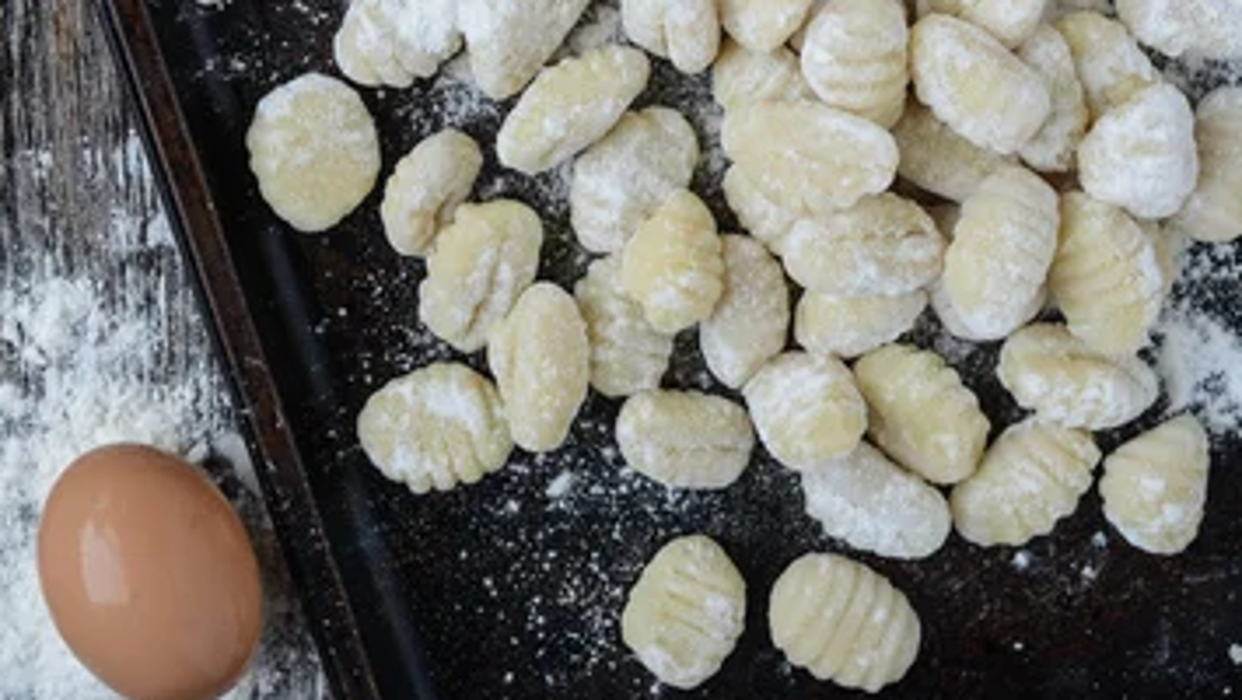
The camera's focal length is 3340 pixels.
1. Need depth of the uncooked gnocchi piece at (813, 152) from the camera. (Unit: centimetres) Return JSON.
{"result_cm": 67.4}
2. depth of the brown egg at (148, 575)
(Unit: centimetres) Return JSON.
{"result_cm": 69.3}
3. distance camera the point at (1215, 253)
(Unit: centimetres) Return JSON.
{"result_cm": 70.6}
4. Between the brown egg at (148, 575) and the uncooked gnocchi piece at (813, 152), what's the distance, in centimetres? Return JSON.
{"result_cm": 16.3}
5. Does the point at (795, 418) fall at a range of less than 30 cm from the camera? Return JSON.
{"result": false}
